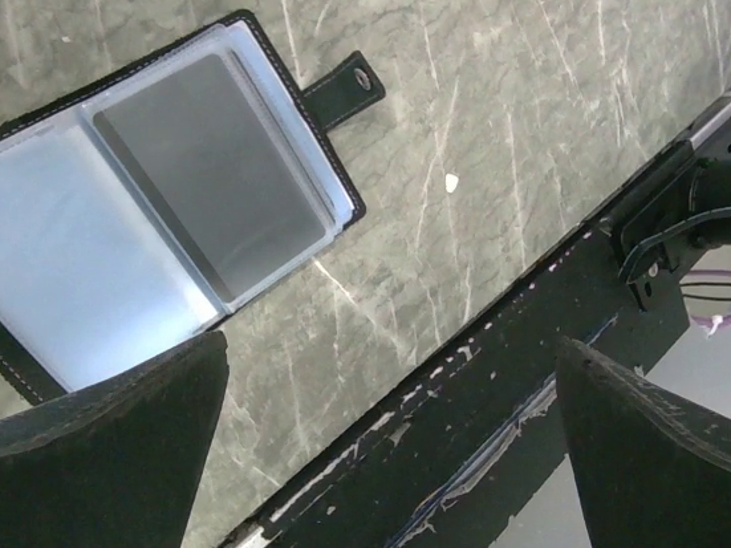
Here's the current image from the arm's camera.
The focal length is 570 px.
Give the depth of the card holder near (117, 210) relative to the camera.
22.1 centimeters.

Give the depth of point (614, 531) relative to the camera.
10.0 centimeters.

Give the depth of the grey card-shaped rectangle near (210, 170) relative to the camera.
23.2 centimeters.

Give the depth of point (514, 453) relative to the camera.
33.8 centimeters.

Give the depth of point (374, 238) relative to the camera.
28.9 centimeters.

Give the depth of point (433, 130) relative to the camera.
30.1 centimeters.

